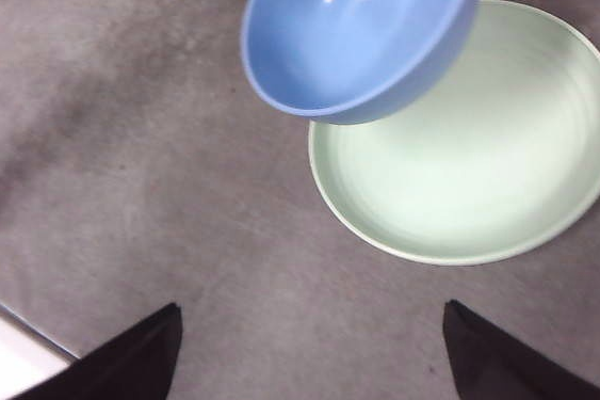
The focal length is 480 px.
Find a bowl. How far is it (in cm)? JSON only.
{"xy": [352, 27], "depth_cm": 30.1}
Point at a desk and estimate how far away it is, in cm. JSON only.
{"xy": [123, 161], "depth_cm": 43.7}
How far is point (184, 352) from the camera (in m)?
0.35
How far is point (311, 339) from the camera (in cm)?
32.6
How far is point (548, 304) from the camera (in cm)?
28.9
